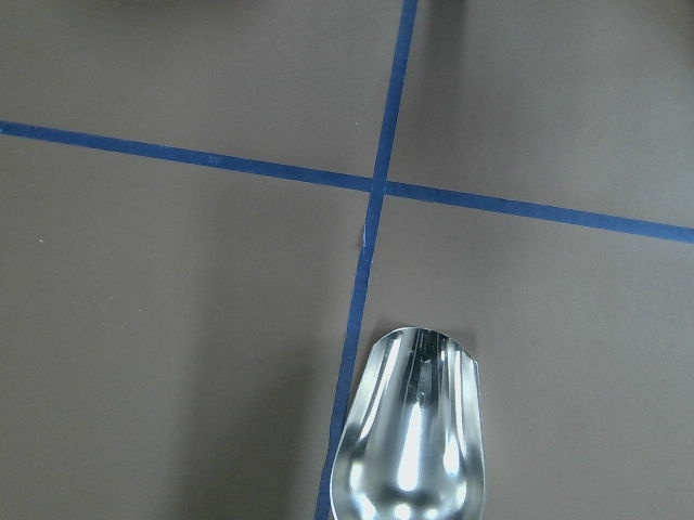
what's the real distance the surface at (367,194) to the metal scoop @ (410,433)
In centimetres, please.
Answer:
16.6 centimetres or so.
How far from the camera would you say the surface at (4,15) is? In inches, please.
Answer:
The surface at (4,15) sits about 14.8 inches away.
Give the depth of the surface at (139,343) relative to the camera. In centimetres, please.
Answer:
Somewhere near 36.9 centimetres.
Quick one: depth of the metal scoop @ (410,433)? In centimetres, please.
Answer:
It's about 33.2 centimetres away.
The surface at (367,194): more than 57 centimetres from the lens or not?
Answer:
no
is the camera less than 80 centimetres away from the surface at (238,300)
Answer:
yes
